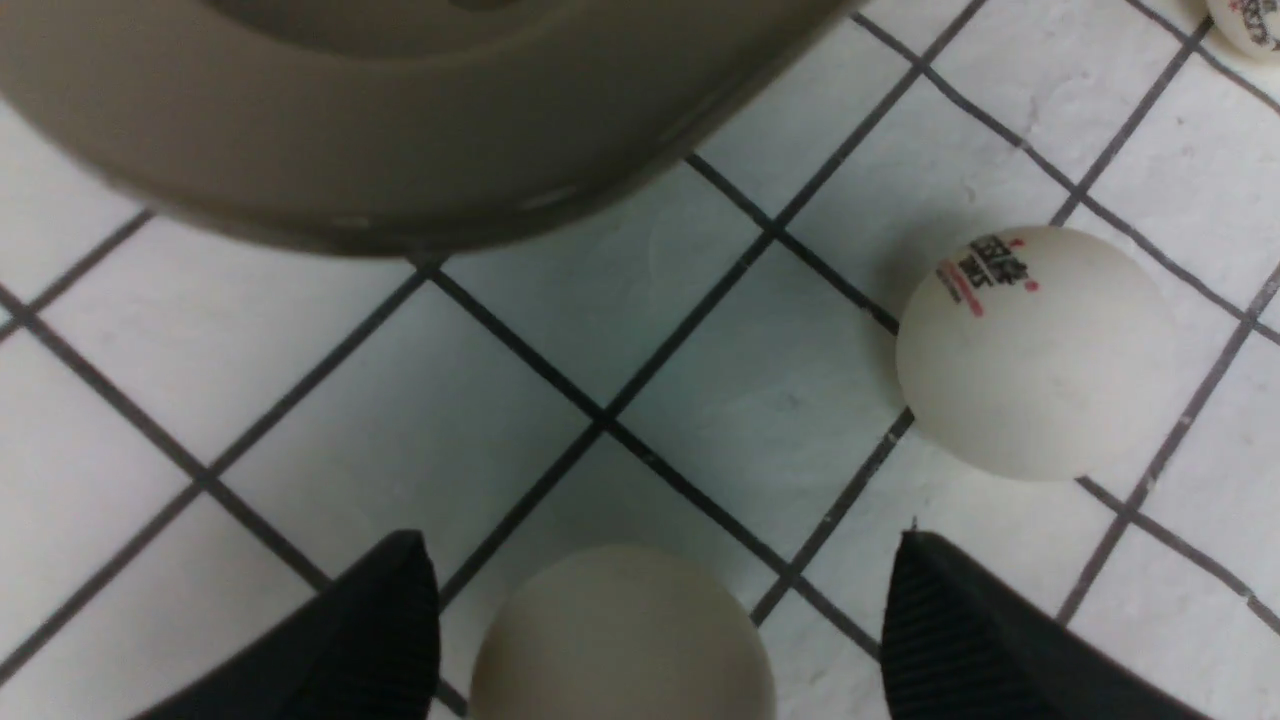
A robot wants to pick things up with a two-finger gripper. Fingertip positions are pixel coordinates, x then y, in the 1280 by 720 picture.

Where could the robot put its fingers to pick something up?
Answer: [[884, 232], [1088, 542]]

